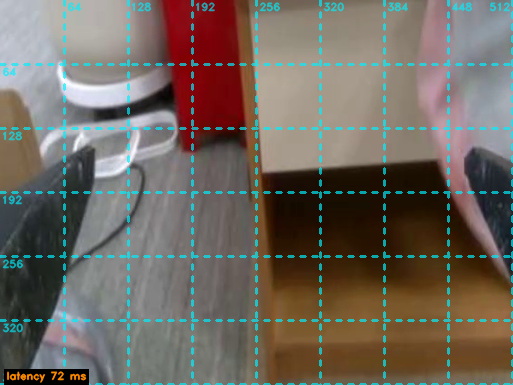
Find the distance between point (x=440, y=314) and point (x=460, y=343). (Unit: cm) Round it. Somewhere around 4 centimetres.
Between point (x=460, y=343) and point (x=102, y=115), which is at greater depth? It would be point (x=102, y=115).
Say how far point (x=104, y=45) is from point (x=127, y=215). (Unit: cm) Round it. roughly 33 centimetres
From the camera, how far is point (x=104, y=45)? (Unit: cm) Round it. The depth is 103 centimetres.
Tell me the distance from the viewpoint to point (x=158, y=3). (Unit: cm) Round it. 104 centimetres from the camera.
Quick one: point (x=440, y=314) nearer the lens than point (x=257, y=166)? No.
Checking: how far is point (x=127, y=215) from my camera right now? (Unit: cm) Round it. It's roughly 91 centimetres from the lens.
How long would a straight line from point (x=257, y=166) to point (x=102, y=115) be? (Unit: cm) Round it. Roughly 81 centimetres.
